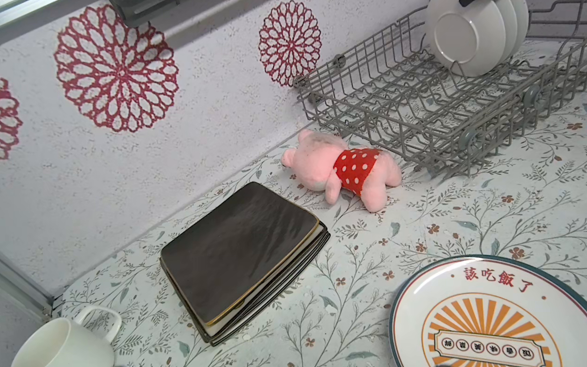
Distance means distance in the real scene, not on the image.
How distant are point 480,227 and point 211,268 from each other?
369 millimetres

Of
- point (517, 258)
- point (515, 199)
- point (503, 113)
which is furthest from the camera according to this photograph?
point (503, 113)

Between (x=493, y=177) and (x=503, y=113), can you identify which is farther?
(x=503, y=113)

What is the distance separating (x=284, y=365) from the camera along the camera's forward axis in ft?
1.171

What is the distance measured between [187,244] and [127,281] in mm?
174

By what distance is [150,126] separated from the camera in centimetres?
65.4

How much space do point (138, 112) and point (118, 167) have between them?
0.115 meters

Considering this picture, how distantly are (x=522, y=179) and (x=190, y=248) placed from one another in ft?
1.640

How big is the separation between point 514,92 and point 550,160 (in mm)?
122

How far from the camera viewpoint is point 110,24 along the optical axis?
568 mm

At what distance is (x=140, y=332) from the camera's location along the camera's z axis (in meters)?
0.465

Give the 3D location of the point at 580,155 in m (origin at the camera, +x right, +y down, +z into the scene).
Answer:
(0.401, -0.034, 0.452)

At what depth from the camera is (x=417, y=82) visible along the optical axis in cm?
75.9

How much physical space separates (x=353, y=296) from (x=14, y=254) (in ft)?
2.160

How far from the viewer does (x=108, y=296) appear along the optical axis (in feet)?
1.811

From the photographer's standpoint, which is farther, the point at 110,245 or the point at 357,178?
the point at 110,245

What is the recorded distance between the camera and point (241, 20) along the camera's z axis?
685 mm

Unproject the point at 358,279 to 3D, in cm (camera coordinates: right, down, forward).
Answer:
(8.5, 12.2, 41.3)

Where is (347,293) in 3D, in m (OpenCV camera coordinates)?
(0.069, 0.136, 0.404)

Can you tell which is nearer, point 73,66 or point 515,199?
point 515,199

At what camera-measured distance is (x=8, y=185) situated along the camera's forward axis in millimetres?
558

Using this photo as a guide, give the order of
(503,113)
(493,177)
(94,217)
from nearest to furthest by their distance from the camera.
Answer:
1. (493,177)
2. (503,113)
3. (94,217)

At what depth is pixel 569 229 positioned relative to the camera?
37.3 centimetres
